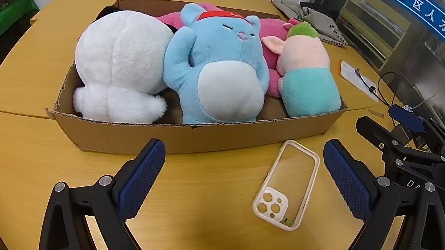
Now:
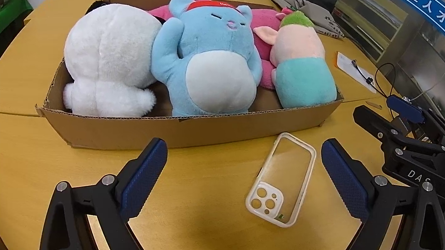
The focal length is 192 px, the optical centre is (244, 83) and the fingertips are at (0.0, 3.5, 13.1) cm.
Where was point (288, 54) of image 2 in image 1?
[294, 64]
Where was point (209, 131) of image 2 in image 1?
[219, 138]
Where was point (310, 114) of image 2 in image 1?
[315, 122]
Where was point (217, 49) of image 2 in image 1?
[228, 59]
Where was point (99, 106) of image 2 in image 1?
[111, 111]
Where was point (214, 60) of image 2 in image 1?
[225, 70]
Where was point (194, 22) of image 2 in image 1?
[205, 32]
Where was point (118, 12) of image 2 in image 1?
[131, 19]
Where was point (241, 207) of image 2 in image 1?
[248, 211]
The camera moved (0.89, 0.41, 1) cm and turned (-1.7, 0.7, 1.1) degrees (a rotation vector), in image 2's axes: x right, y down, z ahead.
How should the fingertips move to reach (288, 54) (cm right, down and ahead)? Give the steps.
Match in image 1: (294, 64)
Lens distortion: small
Without the rotation = (294, 64) rotated by (1.7, -0.7, -1.1) degrees = (291, 57)
Parallax in x = 291 - 288 = 3 px, too small to triangulate
Depth: about 31.3 cm
Right of the camera: about 7.3 cm
Down from the camera: about -4.9 cm
Offset = (right, down, depth) - fingertips = (7.3, -4.9, 31.3) - (0.0, 3.5, 13.1) = (7.3, -8.4, 18.2) cm
Would closing now pinch that exact spot? no
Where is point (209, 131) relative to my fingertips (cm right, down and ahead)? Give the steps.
Match in image 1: (219, 138)
Lens distortion: small
Without the rotation = (219, 138) rotated by (1.7, -0.7, -1.1) degrees = (218, 132)
Parallax in x = 218 - 209 = 9 px, too small to triangulate
Depth: about 22.6 cm
Right of the camera: about -4.3 cm
Down from the camera: about 5.8 cm
Offset = (right, down, depth) - fingertips = (-4.3, 5.8, 22.6) - (0.0, 3.5, 13.1) = (-4.3, 2.3, 9.5) cm
Would closing now pinch that exact spot? no
